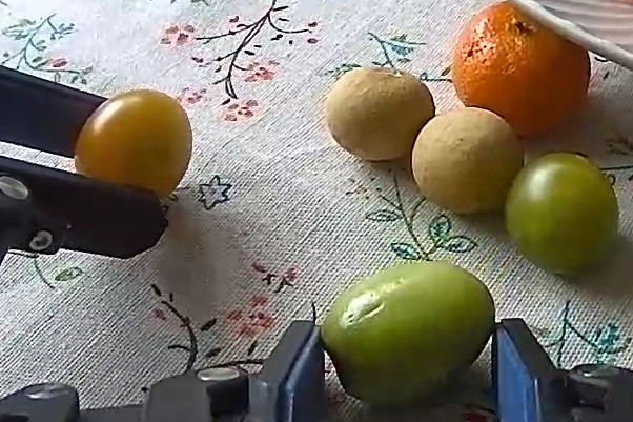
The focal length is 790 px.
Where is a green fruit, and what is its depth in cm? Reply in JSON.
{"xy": [403, 328], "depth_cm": 13.4}
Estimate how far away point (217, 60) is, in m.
0.238
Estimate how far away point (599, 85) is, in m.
0.226
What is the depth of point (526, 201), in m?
0.173
